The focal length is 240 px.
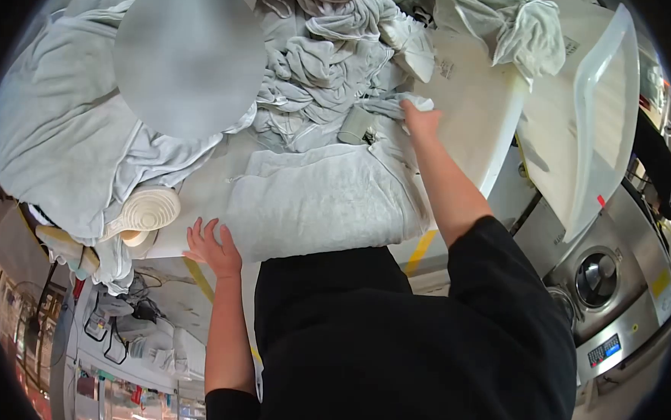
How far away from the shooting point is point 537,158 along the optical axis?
0.933 meters

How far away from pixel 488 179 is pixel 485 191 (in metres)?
0.035

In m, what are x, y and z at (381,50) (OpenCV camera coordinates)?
(0.108, -0.376, 0.453)

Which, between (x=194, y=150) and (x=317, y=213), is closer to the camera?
(x=194, y=150)

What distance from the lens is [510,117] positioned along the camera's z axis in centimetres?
35.0

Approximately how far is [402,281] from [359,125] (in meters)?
0.445

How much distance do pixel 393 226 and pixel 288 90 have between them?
0.383 m

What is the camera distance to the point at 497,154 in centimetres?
41.1

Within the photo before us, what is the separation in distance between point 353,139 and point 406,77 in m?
0.260

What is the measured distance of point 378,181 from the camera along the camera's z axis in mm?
544

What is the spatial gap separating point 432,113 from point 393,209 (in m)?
0.265

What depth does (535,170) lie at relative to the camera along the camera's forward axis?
3.450 feet

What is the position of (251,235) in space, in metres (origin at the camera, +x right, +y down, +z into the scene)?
(-0.174, 0.051, 0.461)

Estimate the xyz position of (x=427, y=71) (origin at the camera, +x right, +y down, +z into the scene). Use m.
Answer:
(0.241, -0.367, 0.505)

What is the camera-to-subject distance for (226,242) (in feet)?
1.481

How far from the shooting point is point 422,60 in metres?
0.483

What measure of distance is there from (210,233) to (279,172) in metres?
0.223

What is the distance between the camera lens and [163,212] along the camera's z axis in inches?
15.56

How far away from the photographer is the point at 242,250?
46.5 cm
